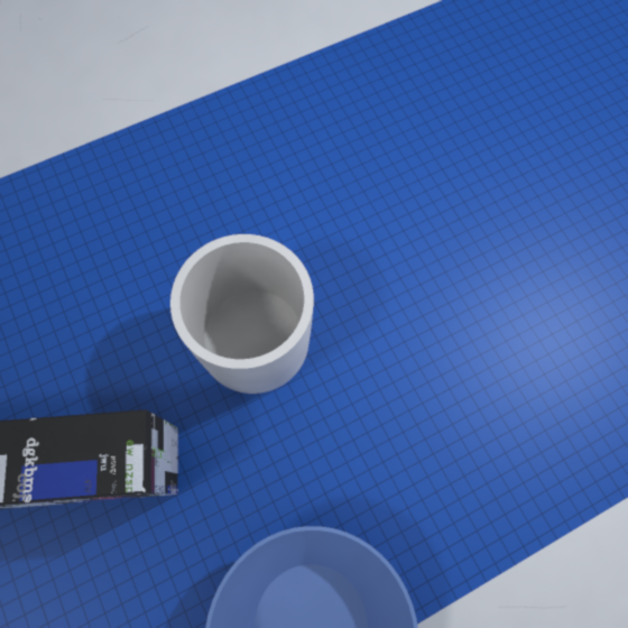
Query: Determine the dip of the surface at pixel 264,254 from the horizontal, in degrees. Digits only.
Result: 90
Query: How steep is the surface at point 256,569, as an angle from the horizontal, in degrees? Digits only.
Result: 61
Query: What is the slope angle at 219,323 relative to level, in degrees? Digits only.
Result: 0
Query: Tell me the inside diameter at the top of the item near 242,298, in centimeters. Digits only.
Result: 5.4
